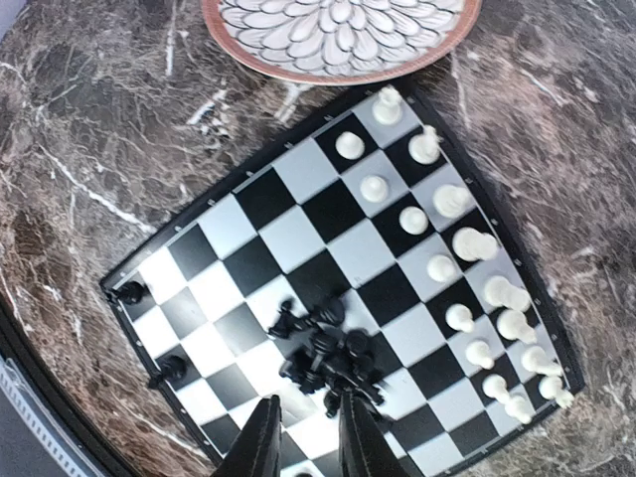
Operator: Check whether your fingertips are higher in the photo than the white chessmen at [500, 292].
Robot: no
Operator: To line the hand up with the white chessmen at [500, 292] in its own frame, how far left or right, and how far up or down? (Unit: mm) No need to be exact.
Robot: right by 117 mm, down by 22 mm
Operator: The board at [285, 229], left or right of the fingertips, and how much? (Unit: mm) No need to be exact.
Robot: left by 16 mm
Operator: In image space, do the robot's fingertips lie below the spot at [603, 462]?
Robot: no
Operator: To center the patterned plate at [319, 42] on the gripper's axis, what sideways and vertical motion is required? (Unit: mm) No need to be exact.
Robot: right by 7 mm, up by 122 mm
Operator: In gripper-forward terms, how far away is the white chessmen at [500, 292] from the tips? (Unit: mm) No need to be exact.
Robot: 92 mm
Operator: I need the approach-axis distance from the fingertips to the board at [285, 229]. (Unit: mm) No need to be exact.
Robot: 136 mm
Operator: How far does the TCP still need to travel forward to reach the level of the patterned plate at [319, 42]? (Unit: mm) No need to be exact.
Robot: 196 mm
